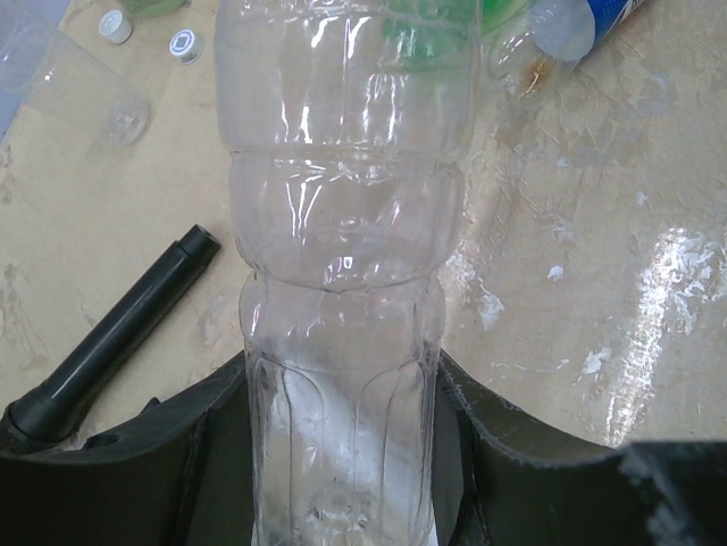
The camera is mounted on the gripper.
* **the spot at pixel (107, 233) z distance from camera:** 409 millimetres
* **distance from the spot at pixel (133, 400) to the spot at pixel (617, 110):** 421 millimetres
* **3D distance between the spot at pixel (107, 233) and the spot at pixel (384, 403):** 404 millimetres
